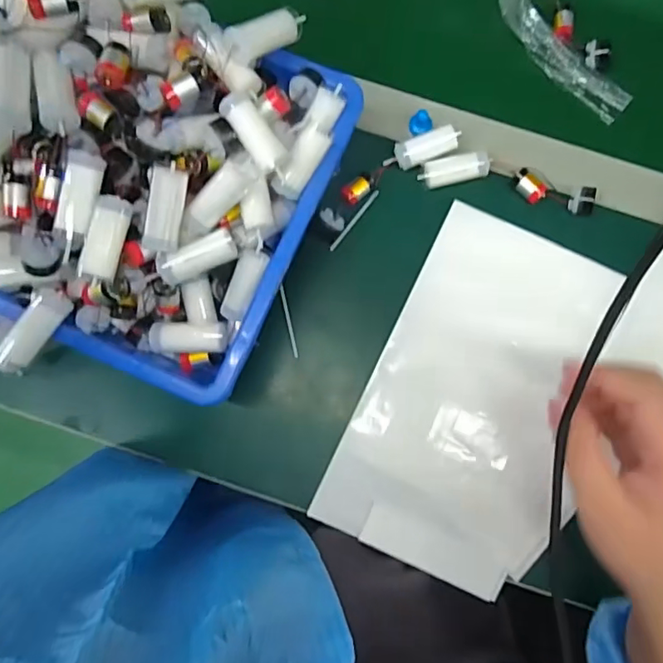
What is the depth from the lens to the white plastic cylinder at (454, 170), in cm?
41.4
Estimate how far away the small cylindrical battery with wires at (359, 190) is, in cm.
41.6
